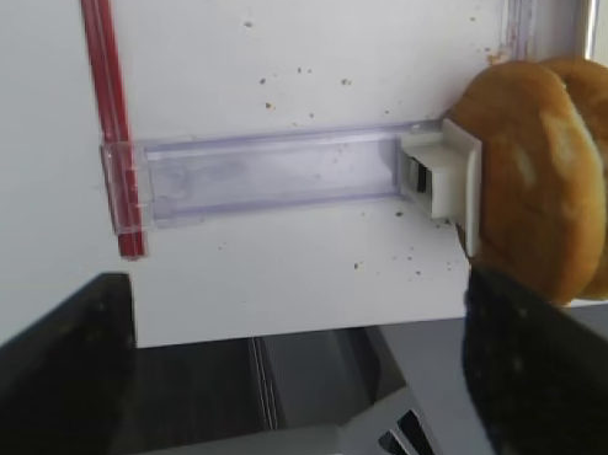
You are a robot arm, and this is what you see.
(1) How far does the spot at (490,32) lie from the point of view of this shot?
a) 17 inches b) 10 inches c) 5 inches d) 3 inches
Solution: b
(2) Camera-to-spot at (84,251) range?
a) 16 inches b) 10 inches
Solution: b
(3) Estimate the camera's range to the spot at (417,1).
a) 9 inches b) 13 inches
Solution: a
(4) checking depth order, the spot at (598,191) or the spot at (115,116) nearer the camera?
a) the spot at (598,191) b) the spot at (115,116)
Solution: a
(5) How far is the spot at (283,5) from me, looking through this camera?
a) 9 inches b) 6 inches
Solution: a
